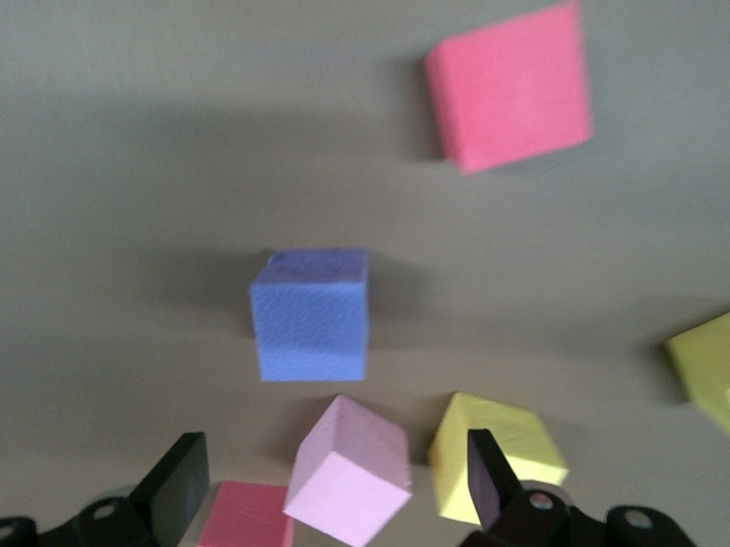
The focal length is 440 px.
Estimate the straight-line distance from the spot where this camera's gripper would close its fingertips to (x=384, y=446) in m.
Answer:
0.15

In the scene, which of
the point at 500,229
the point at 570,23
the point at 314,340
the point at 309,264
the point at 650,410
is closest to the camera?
the point at 570,23

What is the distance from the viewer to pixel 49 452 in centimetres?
34.9

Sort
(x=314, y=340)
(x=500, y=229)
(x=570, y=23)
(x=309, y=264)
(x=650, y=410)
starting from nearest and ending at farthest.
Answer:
(x=570, y=23) < (x=314, y=340) < (x=309, y=264) < (x=500, y=229) < (x=650, y=410)

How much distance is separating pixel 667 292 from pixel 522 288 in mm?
97

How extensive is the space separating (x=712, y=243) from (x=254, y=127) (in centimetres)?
29.8

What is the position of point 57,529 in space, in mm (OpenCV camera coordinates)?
(-74, 60, 104)

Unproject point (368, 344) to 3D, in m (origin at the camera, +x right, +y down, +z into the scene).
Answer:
(0.001, 0.049, 0.311)

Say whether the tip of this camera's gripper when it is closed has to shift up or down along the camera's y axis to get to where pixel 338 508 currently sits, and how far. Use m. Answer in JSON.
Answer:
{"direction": "down", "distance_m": 0.090}

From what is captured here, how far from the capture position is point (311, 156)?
26.9 centimetres

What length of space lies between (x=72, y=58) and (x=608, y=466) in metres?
0.46

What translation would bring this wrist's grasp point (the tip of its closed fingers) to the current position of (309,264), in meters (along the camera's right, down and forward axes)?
(-0.023, -0.066, 0.096)

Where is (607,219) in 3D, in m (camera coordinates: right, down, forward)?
(0.152, -0.036, 0.278)

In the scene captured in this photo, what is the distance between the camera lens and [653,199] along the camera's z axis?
27.3cm

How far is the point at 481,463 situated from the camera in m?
0.13

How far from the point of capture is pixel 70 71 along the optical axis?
0.837 ft

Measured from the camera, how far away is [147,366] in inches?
12.62

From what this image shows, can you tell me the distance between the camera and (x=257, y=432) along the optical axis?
1.115ft

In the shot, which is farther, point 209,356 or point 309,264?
point 209,356

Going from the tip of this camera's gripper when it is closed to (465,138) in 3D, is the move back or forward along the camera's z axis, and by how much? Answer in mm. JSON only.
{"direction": "forward", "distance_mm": 40}

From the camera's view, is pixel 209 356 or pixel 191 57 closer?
pixel 191 57

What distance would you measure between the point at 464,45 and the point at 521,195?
112 millimetres

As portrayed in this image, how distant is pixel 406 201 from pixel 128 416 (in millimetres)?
266

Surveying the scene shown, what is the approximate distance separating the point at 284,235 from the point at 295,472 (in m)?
0.17

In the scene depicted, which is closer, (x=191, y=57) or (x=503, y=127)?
(x=503, y=127)

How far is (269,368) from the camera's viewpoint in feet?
0.80

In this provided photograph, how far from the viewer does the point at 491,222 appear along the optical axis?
28.0cm
